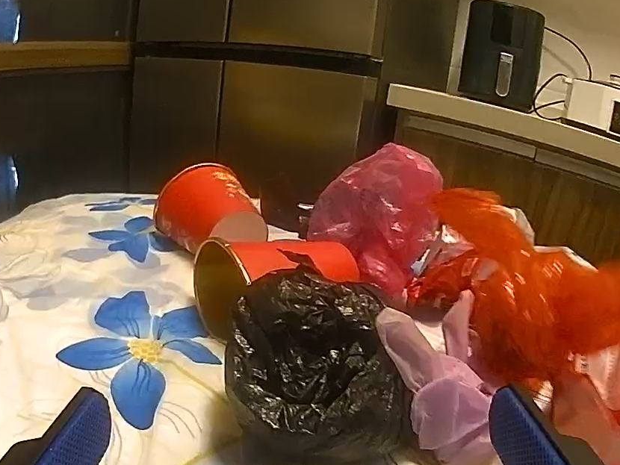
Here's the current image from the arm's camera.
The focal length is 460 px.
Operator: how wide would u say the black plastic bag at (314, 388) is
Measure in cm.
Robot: 6.4 cm
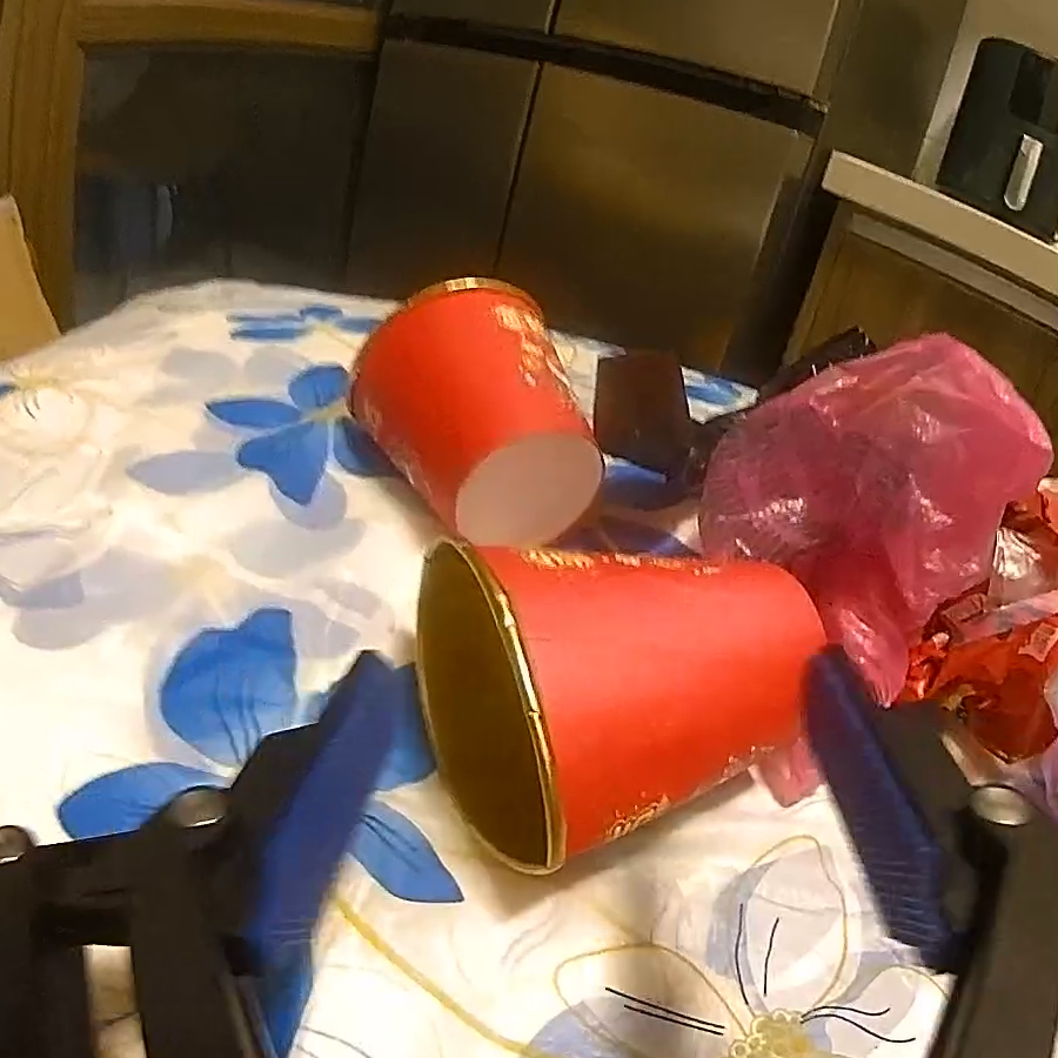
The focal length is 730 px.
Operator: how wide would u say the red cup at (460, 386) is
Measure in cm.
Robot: 6.4 cm
